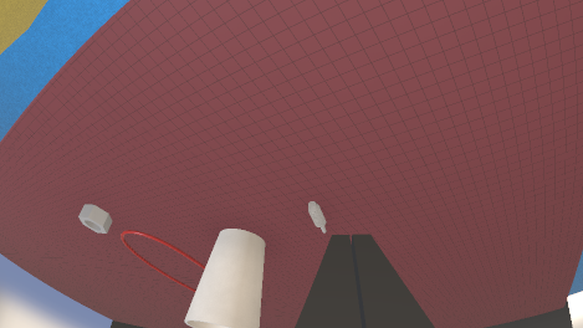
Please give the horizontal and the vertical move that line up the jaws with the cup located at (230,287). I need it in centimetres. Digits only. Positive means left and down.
(+9, +22)

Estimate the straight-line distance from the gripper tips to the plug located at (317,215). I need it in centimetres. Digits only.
21

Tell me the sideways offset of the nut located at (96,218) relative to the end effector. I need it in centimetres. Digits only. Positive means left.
+29

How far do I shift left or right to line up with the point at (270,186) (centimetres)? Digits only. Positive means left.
+5

